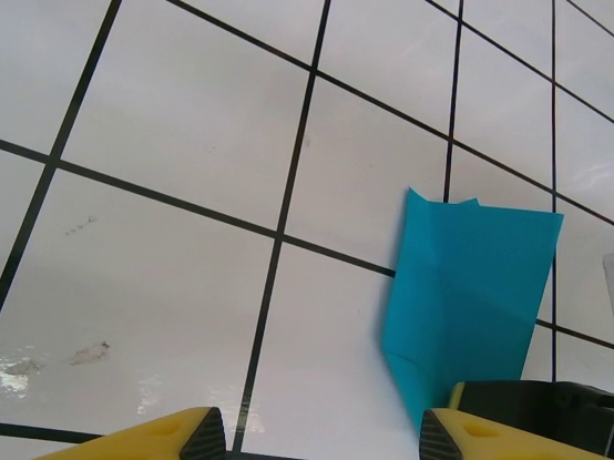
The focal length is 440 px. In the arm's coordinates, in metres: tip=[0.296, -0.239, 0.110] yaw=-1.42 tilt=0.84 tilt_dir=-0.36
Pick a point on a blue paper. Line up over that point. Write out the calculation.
Blue paper: pixel (474, 263)
Going straight down, the gripper lands at: (203, 403)
Offset right in the picture ≈ 0.152 m
Offset up in the picture ≈ 0.077 m
Picture right, in the arm's axes = (cos(yaw), sin(yaw)) = (cos(-1.42), sin(-1.42)) = (0.150, -0.989)
Picture up, in the arm's axes = (-sin(yaw), cos(yaw)) = (0.989, 0.150)
Move = offset right · picture right + offset up · picture up = 0.152 · (0.150, -0.989) + 0.077 · (0.989, 0.150) = (0.099, -0.139) m
New position = tip + move = (0.296, -0.239) + (0.099, -0.139) = (0.395, -0.378) m
Distance to move = √(0.099² + (-0.139)²) = 0.171 m
Lined up already (within 0.02 m)? 0.171 ≥ 0.02, so no
